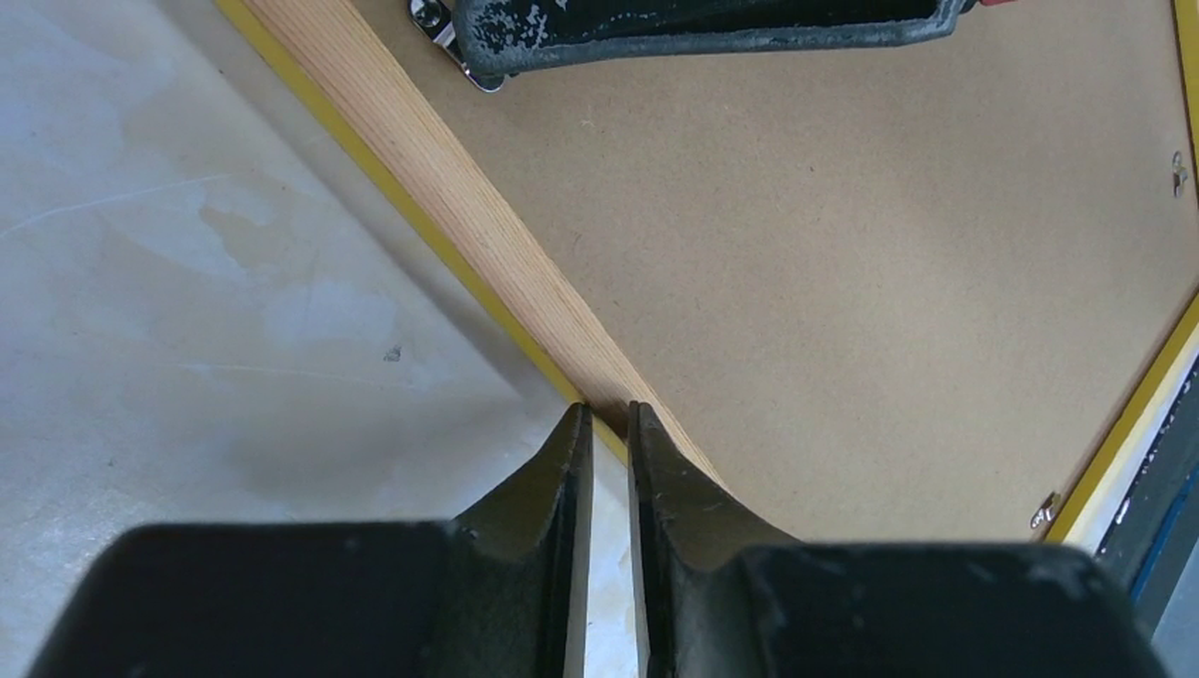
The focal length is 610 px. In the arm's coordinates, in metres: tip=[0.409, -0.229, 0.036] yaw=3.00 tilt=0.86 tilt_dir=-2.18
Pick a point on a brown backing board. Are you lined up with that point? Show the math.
Brown backing board: pixel (867, 236)
Spot straight below the gripper: (600, 413)
Offset right in the image ~ 0.102 m
Offset up in the image ~ 0.047 m
Image right, in the arm's axes = (cos(yaw), sin(yaw)) = (cos(3.00), sin(3.00)) = (-0.990, 0.141)
Image up, in the arm's axes = (-sin(yaw), cos(yaw)) = (-0.141, -0.990)
Move = offset right * image right + offset up * image up = 0.102 * (-0.990, 0.141) + 0.047 * (-0.141, -0.990) = (-0.108, -0.032) m
Target = tip + move = (0.409, -0.229) + (-0.108, -0.032) = (0.301, -0.261) m
Distance to move = sqrt((-0.108)**2 + (-0.032)**2) = 0.113 m
Lined up (within 0.02 m)? 0.113 >= 0.02, so no
